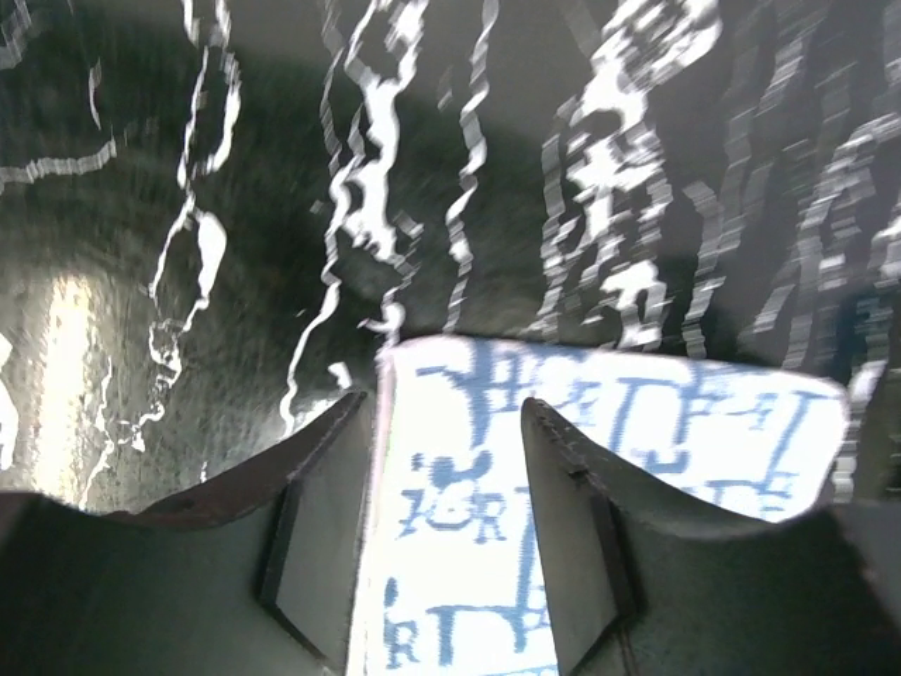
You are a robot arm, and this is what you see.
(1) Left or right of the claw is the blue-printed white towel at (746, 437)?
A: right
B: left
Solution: A
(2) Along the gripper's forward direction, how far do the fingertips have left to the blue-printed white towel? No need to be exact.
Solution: 3 inches.
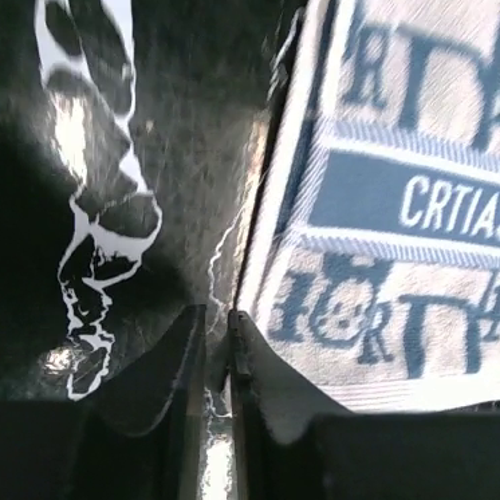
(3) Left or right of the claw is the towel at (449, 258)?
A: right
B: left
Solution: A
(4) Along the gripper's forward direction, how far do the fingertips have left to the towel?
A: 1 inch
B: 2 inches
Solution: B
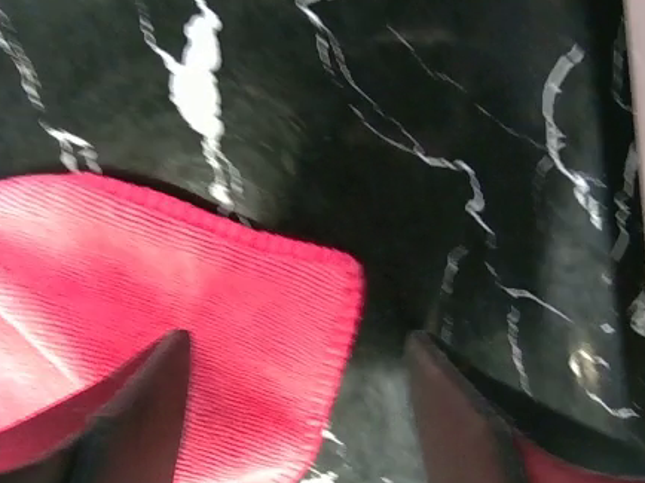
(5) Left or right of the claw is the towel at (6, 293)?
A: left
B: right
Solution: A
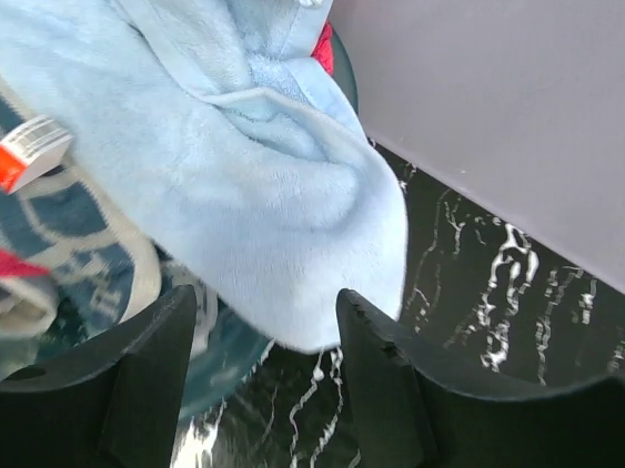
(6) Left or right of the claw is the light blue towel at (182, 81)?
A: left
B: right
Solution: A
